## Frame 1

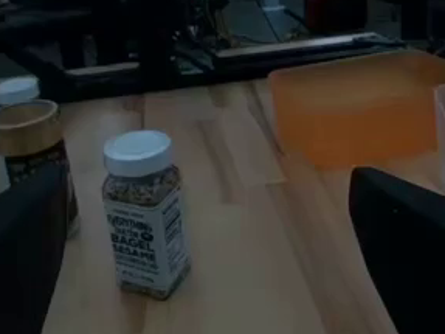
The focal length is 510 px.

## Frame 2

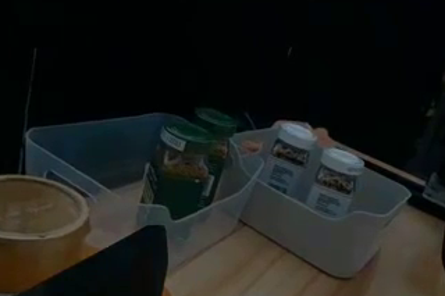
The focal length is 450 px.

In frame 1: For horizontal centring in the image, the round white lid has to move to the right.
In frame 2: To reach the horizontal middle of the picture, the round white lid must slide left.
